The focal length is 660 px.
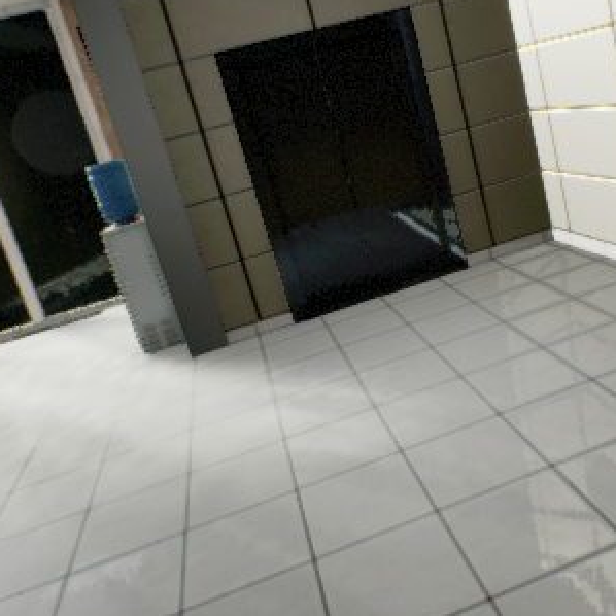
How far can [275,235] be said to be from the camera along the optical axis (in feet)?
16.5

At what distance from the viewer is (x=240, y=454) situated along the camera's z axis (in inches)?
140

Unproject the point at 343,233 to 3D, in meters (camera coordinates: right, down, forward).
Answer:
(0.31, -0.62, 5.26)

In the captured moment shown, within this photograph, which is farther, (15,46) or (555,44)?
(15,46)

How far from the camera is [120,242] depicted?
208 inches

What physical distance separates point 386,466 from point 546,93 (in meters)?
3.25

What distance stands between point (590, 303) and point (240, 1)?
10.5ft

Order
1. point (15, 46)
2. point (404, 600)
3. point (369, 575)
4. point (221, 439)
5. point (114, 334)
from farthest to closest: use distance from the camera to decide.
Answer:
point (15, 46)
point (114, 334)
point (221, 439)
point (369, 575)
point (404, 600)

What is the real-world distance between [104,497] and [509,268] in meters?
3.24

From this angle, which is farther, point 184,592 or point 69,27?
point 69,27

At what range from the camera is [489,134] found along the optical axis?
5.09m

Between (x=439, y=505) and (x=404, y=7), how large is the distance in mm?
3707

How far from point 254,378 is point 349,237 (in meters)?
1.47

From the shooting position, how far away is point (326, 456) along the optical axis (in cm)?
326

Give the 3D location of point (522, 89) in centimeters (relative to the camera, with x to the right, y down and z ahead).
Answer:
(175, -178, 503)

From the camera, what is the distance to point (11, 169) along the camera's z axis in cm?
739

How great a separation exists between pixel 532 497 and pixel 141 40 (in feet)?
12.7

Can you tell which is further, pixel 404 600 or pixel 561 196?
pixel 561 196

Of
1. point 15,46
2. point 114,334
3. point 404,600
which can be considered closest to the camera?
point 404,600

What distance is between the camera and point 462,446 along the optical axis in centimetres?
298

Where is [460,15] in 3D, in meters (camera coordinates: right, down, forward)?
(1.19, -2.28, 4.81)

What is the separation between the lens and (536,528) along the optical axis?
2.36 meters

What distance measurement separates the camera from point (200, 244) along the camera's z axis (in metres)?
5.01
